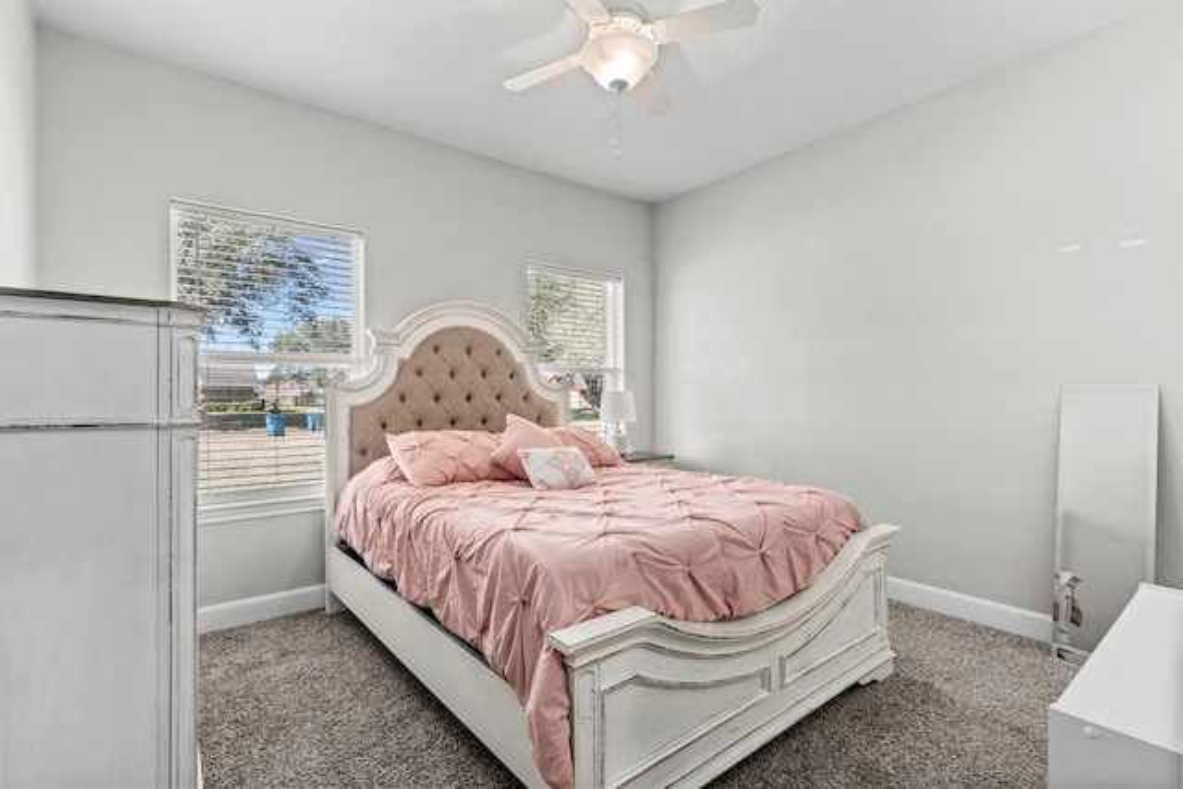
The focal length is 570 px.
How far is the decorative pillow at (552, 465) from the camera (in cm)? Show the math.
Opposite edges: (523, 470), (592, 467)
Real span ≈ 32.2 cm
Span in pixels = √((592 − 523)² + (470 − 467)²) = 69 px
Distance from the camera = focal length × real span / span in pixels = 570 × 32.2 / 69 = 266.0 cm
